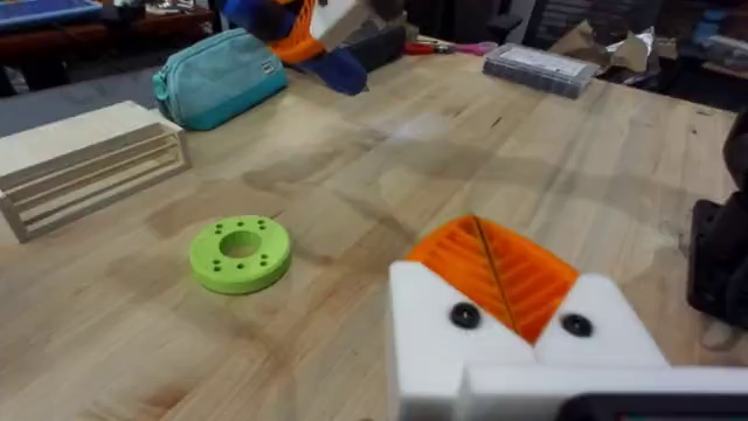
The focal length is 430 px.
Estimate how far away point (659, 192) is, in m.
0.536
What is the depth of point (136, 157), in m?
0.468
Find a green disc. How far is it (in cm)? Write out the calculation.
Location: (240, 250)
Edge pixels: (189, 259), (288, 251)
Apparent span = sqrt((288 - 189)^2 + (259 - 251)^2) = 99 px
Real span: about 8.4 cm
Depth = focal length * real span / apparent span = 430 * 8.4 / 99 = 36.5 cm
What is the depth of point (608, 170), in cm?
57.3
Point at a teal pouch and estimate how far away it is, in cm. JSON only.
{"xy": [224, 74], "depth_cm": 60.3}
